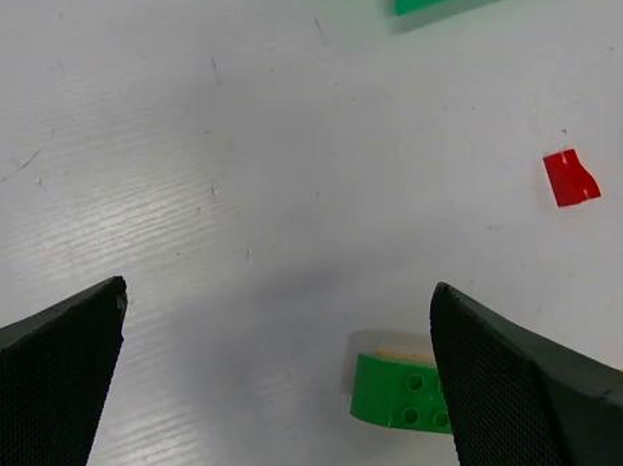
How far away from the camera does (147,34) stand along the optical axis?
283 millimetres

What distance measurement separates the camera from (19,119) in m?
0.269

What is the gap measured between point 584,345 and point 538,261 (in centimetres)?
5.8

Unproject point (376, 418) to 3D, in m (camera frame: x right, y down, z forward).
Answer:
(0.032, 0.091, 0.262)

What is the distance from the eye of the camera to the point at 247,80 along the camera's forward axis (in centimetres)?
29.2

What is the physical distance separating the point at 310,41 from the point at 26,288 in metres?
0.204

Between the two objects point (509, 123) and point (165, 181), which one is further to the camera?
point (509, 123)

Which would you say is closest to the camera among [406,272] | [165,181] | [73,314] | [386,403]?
[73,314]

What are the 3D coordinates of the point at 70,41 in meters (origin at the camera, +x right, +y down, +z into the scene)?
(-0.129, -0.103, 0.275)

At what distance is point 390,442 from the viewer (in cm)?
29.7

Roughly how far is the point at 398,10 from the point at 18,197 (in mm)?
223

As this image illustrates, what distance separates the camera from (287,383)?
28.8 cm

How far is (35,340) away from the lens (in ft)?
0.322

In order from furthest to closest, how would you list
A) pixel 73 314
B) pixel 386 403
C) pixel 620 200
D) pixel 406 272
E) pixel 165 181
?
pixel 620 200, pixel 406 272, pixel 165 181, pixel 386 403, pixel 73 314

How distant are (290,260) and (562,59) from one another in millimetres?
210

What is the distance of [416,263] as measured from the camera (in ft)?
0.997

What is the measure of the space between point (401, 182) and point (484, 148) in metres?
0.056

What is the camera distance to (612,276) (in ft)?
1.069

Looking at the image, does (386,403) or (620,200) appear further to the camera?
(620,200)

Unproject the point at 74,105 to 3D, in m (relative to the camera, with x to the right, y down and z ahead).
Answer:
(-0.126, -0.068, 0.274)

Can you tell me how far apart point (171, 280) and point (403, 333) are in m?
0.132

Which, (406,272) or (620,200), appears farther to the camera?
(620,200)

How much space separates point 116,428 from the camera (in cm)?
27.1
